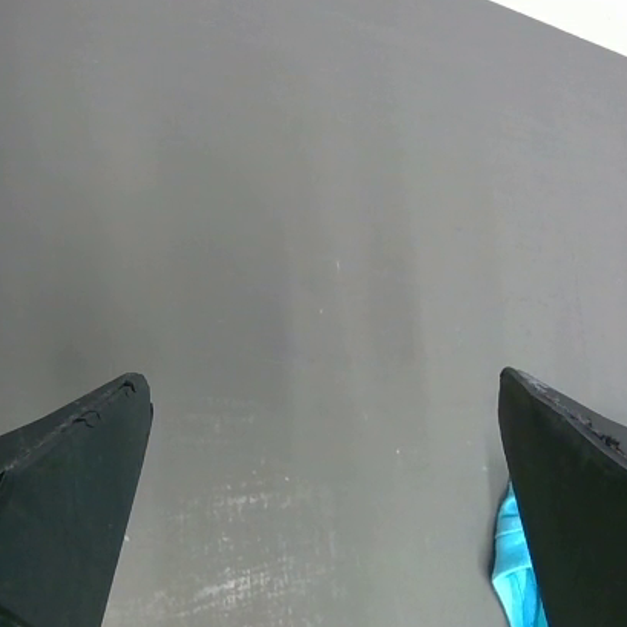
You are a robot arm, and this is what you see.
How far is it from the fingertips to the turquoise cloth at (x=515, y=584)? Tell me briefly.
About 21.3 cm from the turquoise cloth at (x=515, y=584).
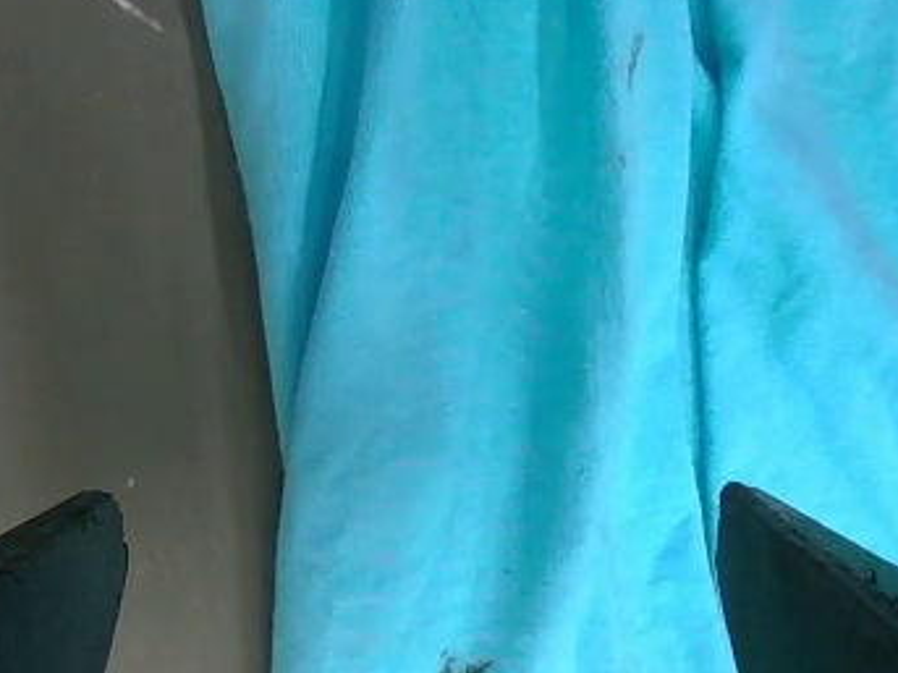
How far is it from the fingertips to the turquoise cloth at (x=624, y=61)? Tell me briefly.
About 9.0 cm from the turquoise cloth at (x=624, y=61).
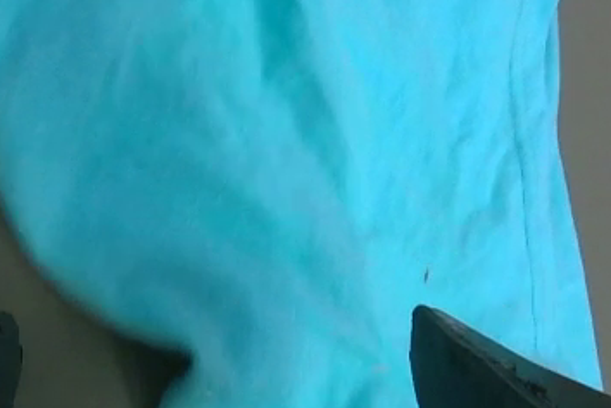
How far is it from the fingertips to the turquoise cloth at (x=251, y=64)? Tell me briefly.
About 8.6 cm from the turquoise cloth at (x=251, y=64).
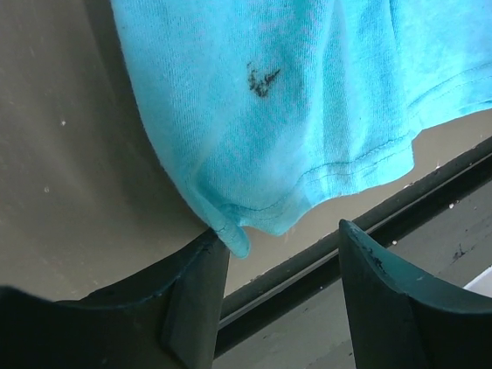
How far is it from the fingertips to the turquoise cloth at (x=287, y=90)? Tell me briefly.
About 6.1 cm from the turquoise cloth at (x=287, y=90).
